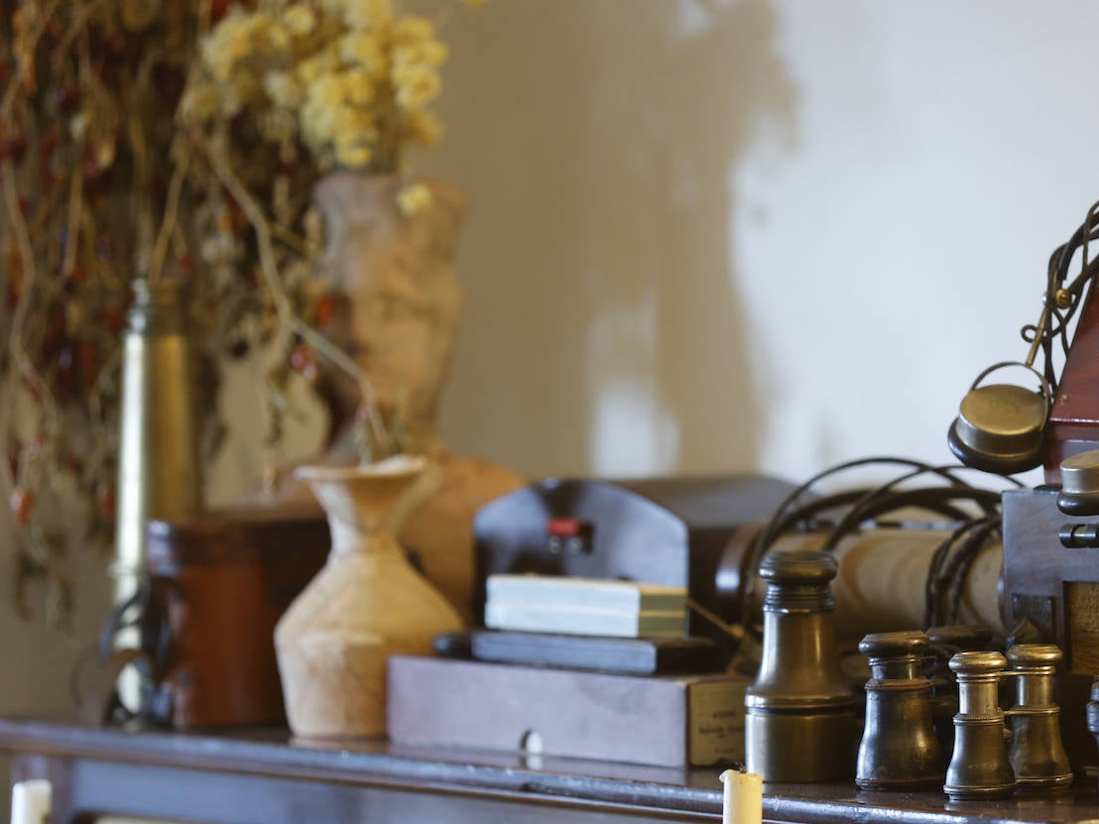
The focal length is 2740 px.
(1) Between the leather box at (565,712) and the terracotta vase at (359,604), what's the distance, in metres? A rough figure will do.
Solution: 0.2 meters.
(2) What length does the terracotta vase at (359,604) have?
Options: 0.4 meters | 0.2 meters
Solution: 0.2 meters
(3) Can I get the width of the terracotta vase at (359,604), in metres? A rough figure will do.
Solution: 0.1 meters.
